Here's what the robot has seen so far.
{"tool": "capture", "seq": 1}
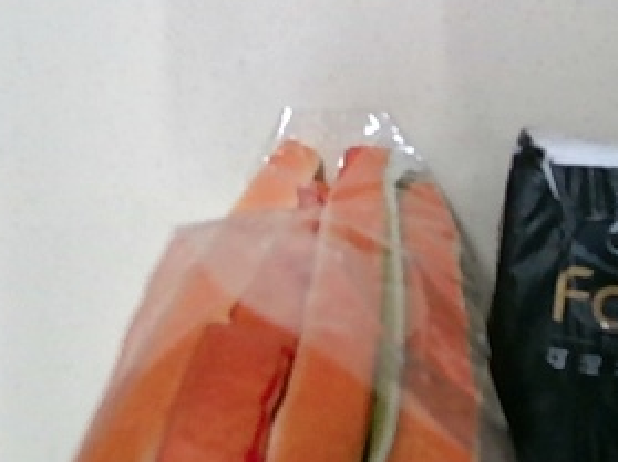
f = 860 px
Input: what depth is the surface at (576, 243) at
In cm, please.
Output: I'd say 16.1 cm.
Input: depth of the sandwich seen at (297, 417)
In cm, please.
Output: It's roughly 10.5 cm from the lens.
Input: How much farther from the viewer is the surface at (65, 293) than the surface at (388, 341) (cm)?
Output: The surface at (65, 293) sits 9.0 cm further back.
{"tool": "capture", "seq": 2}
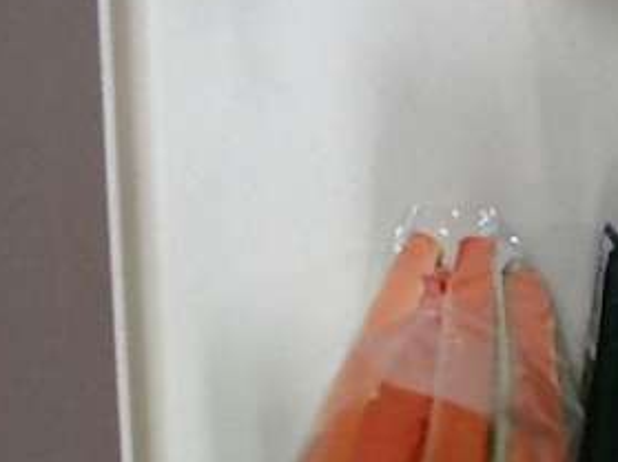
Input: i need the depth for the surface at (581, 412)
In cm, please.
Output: Roughly 23.3 cm from the viewpoint.
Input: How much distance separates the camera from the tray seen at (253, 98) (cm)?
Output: The tray seen at (253, 98) sits about 24.5 cm away.
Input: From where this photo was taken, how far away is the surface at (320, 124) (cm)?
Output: 24.2 cm or so.
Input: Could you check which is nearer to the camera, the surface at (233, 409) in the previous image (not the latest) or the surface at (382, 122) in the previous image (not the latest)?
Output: The surface at (233, 409) in the previous image (not the latest) is in front.
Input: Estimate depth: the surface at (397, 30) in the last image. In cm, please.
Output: About 23.6 cm from the camera.
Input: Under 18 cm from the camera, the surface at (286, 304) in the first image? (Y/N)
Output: Y
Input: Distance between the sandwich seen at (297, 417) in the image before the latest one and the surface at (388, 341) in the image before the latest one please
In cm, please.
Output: Close to 1.9 cm.
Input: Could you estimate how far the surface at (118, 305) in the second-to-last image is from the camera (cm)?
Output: 20.7 cm.
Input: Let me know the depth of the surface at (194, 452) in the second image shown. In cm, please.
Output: 25.6 cm.
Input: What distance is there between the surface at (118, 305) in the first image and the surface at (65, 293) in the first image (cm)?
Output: Estimated: 1.3 cm.
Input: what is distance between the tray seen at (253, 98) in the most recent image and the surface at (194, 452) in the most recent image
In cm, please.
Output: It comes to 10.5 cm.
